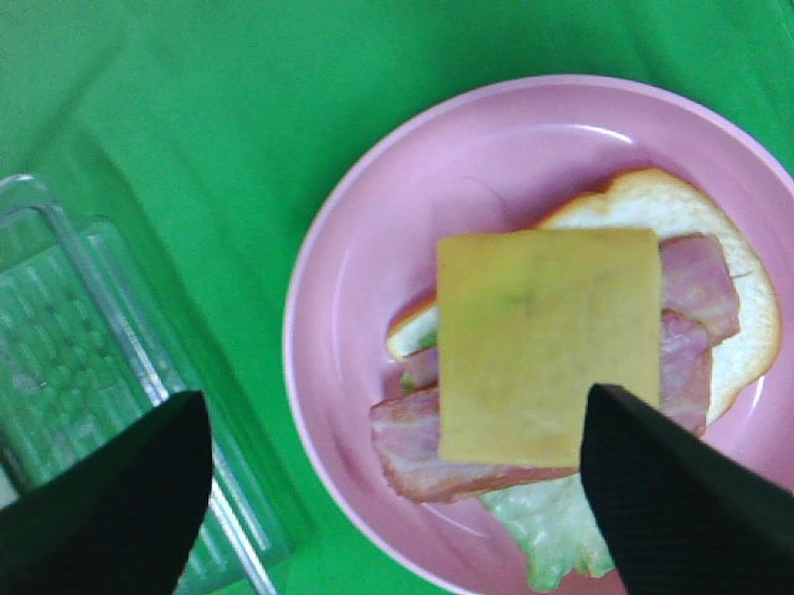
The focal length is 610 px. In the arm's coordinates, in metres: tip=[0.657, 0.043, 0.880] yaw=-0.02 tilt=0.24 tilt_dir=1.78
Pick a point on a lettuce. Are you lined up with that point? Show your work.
Lettuce: pixel (547, 515)
Where the gripper would land: (405, 308)
Error right in the picture ≈ 0.054 m
Error up in the picture ≈ -0.070 m
Picture right, in the arm's axes = (cos(yaw), sin(yaw)) = (cos(-0.02), sin(-0.02)) = (1.000, -0.020)
Picture up, in the arm's axes = (-sin(yaw), cos(yaw)) = (0.020, 1.000)
Move = error right * picture right + error up * picture up = 0.054 * (1.000, -0.020) + (-0.070) * (0.020, 1.000) = (0.053, -0.071) m
Target = tip + move = (0.657, 0.043) + (0.053, -0.071) = (0.710, -0.028) m
Length of the move = sqrt(0.053^2 + (-0.071)^2) = 0.089 m
Lined up (within 0.02 m)? 0.089 >= 0.02, so no
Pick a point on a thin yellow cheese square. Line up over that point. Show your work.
Thin yellow cheese square: pixel (550, 312)
Where the gripper would land: (405, 308)
Error right in the picture ≈ 0.053 m
Error up in the picture ≈ 0.005 m
Picture right, in the arm's axes = (cos(yaw), sin(yaw)) = (cos(-0.02), sin(-0.02)) = (1.000, -0.020)
Picture up, in the arm's axes = (-sin(yaw), cos(yaw)) = (0.020, 1.000)
Move = error right * picture right + error up * picture up = 0.053 * (1.000, -0.020) + 0.005 * (0.020, 1.000) = (0.053, 0.004) m
Target = tip + move = (0.657, 0.043) + (0.053, 0.004) = (0.710, 0.047) m
Length of the move = sqrt(0.053^2 + 0.004^2) = 0.053 m
Lined up to begin with (within 0.02 m)? 0.053 >= 0.02, so no
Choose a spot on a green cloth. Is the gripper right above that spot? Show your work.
Green cloth: pixel (200, 123)
Where the gripper would land: (405, 308)
Error right in the picture ≈ -0.090 m
Error up in the picture ≈ 0.073 m
Picture right, in the arm's axes = (cos(yaw), sin(yaw)) = (cos(-0.02), sin(-0.02)) = (1.000, -0.020)
Picture up, in the arm's axes = (-sin(yaw), cos(yaw)) = (0.020, 1.000)
Move = error right * picture right + error up * picture up = -0.090 * (1.000, -0.020) + 0.073 * (0.020, 1.000) = (-0.089, 0.075) m
Target = tip + move = (0.657, 0.043) + (-0.089, 0.075) = (0.568, 0.118) m
Length of the move = sqrt((-0.089)^2 + 0.075^2) = 0.116 m
Lined up (within 0.02 m)? 0.116 >= 0.02, so no
